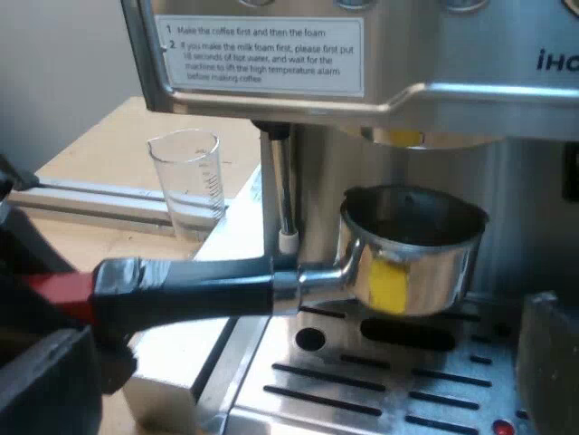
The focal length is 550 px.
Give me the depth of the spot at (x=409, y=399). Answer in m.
0.29
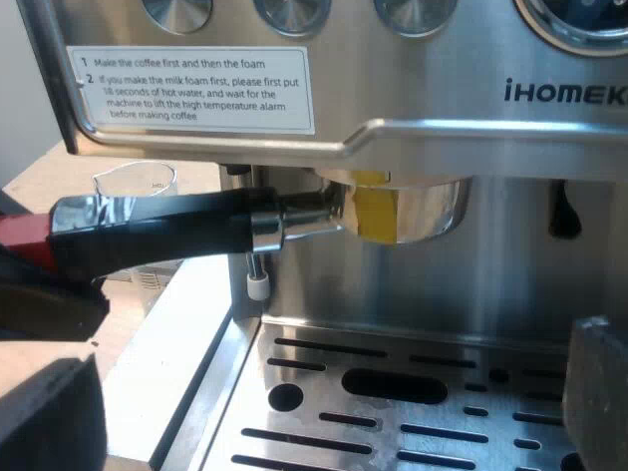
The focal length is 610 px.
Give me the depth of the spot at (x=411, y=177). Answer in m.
0.20
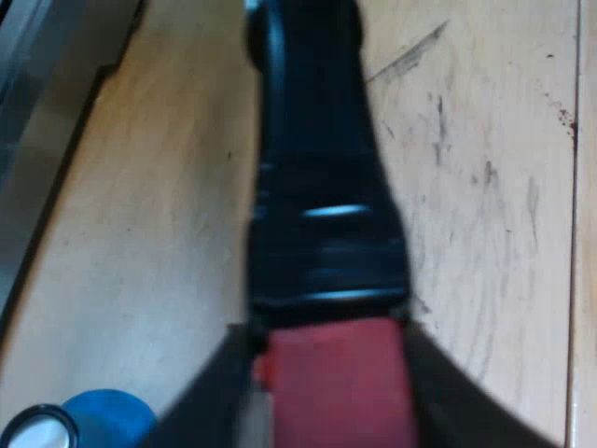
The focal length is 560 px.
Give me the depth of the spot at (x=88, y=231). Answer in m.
0.27
